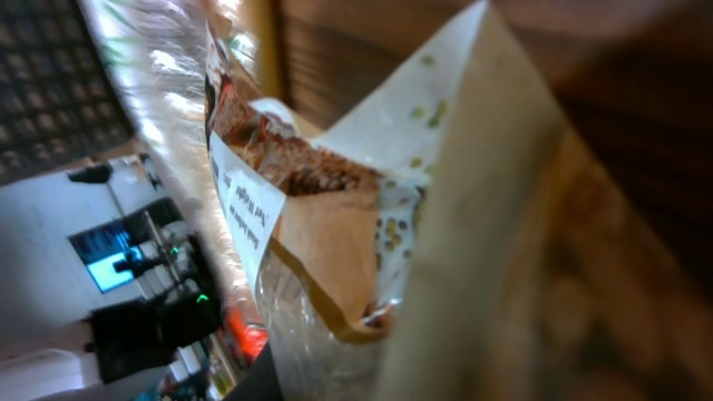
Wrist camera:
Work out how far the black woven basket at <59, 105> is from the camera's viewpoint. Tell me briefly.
470 millimeters, roughly.

